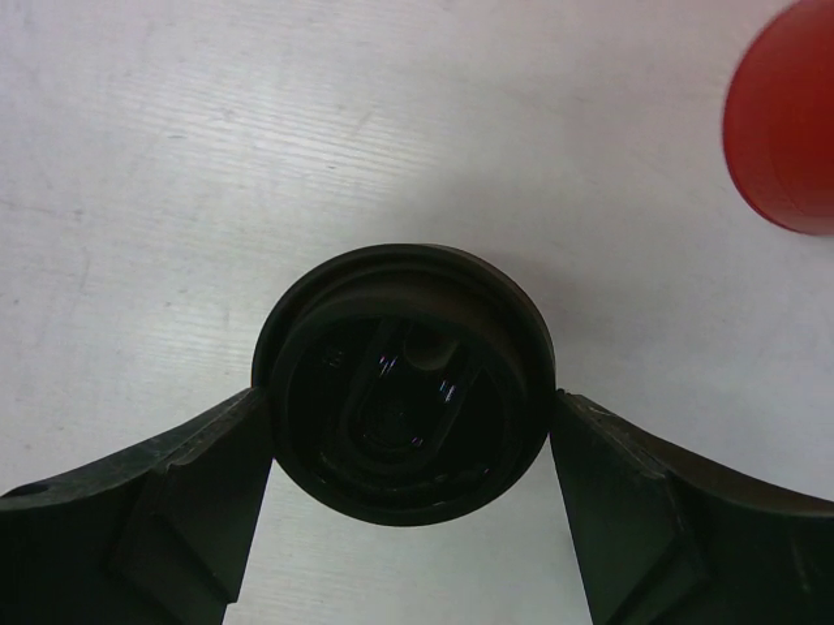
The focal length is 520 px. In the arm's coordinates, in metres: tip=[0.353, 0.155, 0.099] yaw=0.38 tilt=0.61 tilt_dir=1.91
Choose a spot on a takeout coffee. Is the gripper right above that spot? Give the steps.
Takeout coffee: pixel (392, 327)
Where the gripper would land: (404, 375)
Gap right in the picture ≈ -0.003 m
Gap up in the picture ≈ 0.017 m
Picture right, in the arm's axes = (cos(yaw), sin(yaw)) = (cos(0.38), sin(0.38)) = (0.929, 0.371)
Picture up, in the arm's axes = (-sin(yaw), cos(yaw)) = (-0.371, 0.929)
Move = gap right × picture right + gap up × picture up = -0.003 × (0.929, 0.371) + 0.017 × (-0.371, 0.929) = (-0.009, 0.015) m
New position = tip + move = (0.353, 0.155) + (-0.009, 0.015) = (0.344, 0.170) m
Distance to move = √((-0.009)² + 0.015²) = 0.017 m
Lined up (within 0.02 m)? 0.017 < 0.02, so yes
